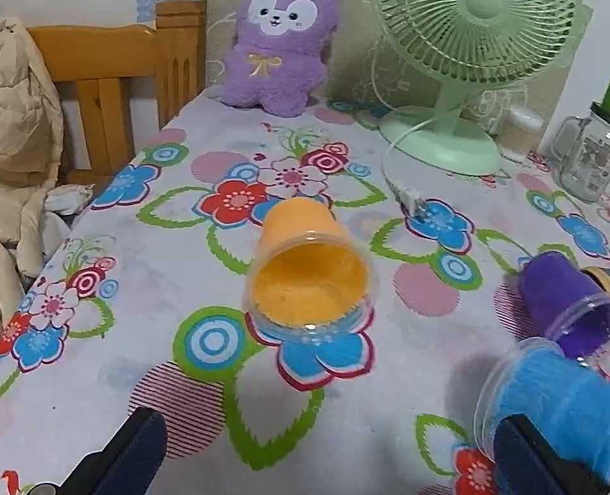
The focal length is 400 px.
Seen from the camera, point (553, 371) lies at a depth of 164 mm.
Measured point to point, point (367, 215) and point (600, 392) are 254 mm apart.
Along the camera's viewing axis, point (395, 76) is 561 mm out.
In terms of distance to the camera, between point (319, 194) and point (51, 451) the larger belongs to point (319, 194).
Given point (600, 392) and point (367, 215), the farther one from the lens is point (367, 215).
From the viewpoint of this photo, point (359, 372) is 233 mm away.
